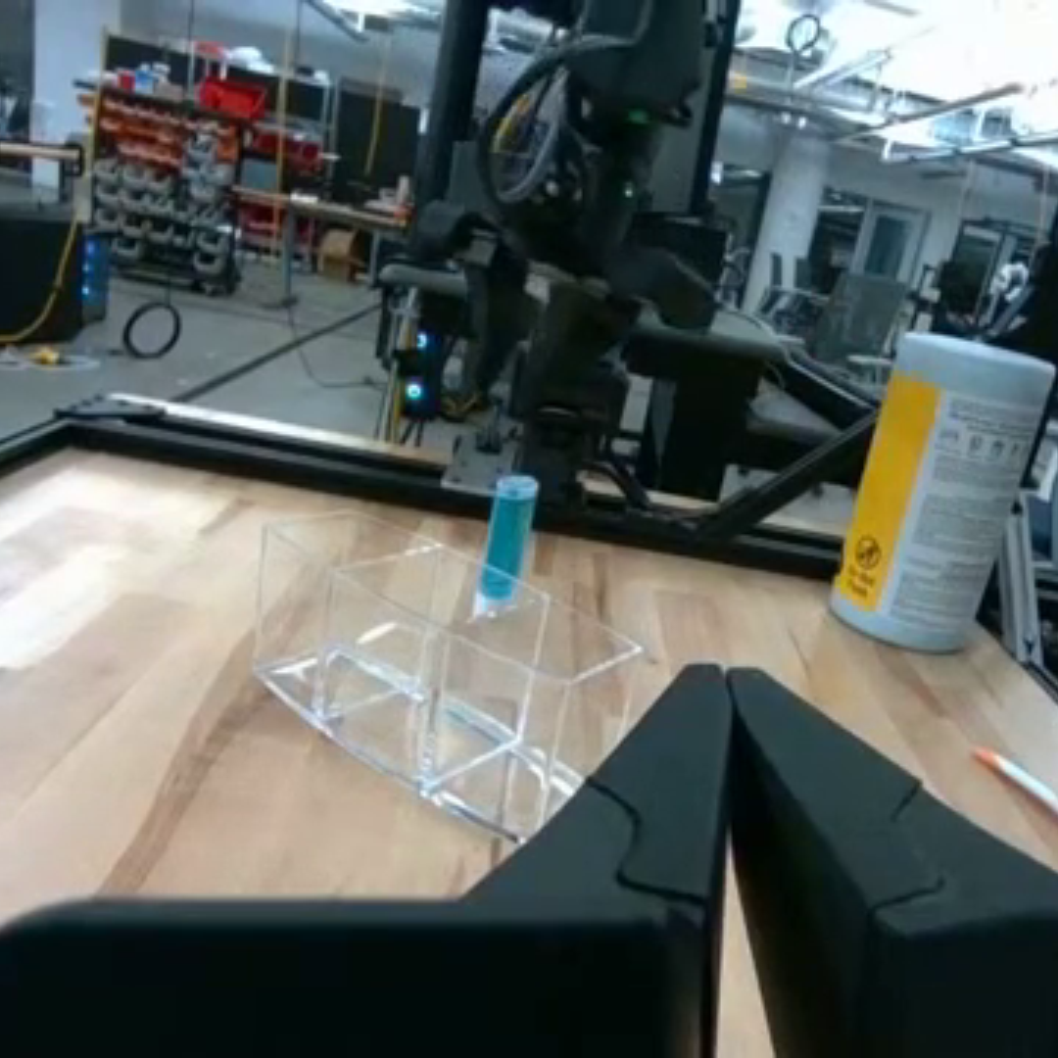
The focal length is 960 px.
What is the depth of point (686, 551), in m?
0.589
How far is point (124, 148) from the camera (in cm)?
369.9
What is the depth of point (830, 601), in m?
0.553
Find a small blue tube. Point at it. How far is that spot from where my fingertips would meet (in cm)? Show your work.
Where the fingertips would meet: pixel (725, 704), depth ≈ 11.0 cm
Small blue tube: pixel (515, 498), depth ≈ 44.5 cm
Ahead = object depth - fingertip depth = 44.5 - 11.0 = 33.5 cm
Right of the fingertips ≈ -6.7 cm
Down from the fingertips ≈ -3.8 cm
Total distance = sqrt(ahead^2 + right^2 + down^2) = sqrt(33.5^2 + (-6.7)^2 + (-3.8)^2) = 34.4 cm
